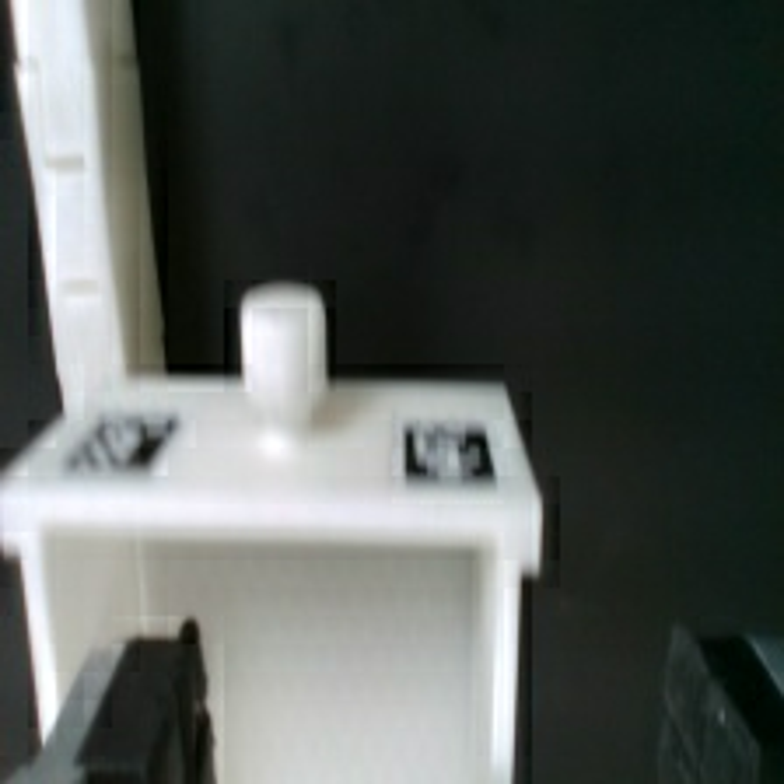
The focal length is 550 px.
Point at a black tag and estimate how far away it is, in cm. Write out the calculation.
Pixel: (435, 449)
Edges: (407, 453), (488, 453)
Size in pixels = 488 - 407 = 81 px
Real size ≈ 1.9 cm
Depth = focal length * real size / size in pixels = 550 * 1.9 / 81 = 12.9 cm
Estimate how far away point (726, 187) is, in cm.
19.0
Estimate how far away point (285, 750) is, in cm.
16.7
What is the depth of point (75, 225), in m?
0.164
